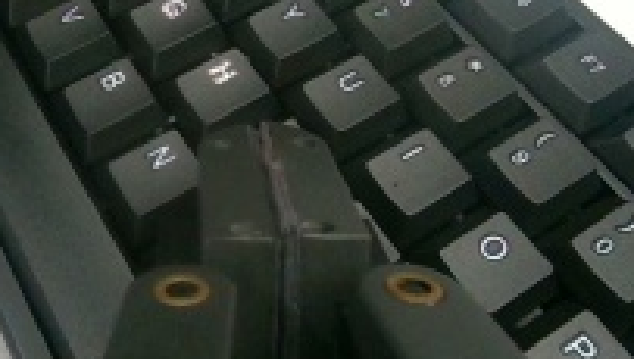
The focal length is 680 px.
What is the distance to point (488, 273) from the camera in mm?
114

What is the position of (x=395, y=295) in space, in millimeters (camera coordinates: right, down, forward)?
(7, 11, 71)

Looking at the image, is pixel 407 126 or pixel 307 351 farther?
pixel 407 126

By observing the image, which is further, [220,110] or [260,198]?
[220,110]

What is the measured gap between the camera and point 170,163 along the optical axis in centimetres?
11.7

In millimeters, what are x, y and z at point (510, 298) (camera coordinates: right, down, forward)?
(29, 18, 112)

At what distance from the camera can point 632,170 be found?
0.418ft

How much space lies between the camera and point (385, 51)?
5.20 inches

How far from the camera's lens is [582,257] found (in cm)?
11.7

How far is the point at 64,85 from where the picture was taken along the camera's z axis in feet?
0.412

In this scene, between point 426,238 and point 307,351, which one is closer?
point 307,351

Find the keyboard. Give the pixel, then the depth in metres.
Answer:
(192,4), 0.133 metres

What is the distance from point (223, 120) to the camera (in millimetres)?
123

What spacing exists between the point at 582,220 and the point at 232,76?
0.212 feet

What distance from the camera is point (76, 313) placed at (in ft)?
0.346

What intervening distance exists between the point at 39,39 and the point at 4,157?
26mm

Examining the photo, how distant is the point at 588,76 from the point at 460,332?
3.22 inches

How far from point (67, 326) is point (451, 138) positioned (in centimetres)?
7.4
